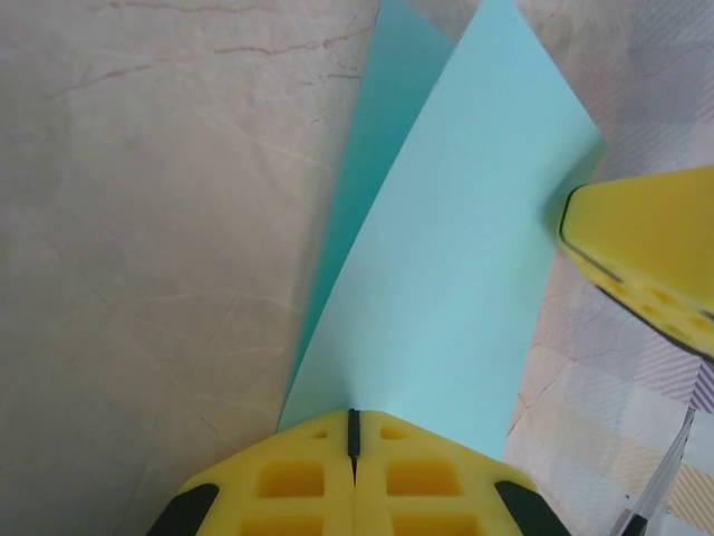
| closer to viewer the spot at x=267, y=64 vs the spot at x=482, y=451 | The spot at x=267, y=64 |
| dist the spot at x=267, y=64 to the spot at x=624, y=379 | 27.7 cm |
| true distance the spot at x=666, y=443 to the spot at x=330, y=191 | 54.1 cm |
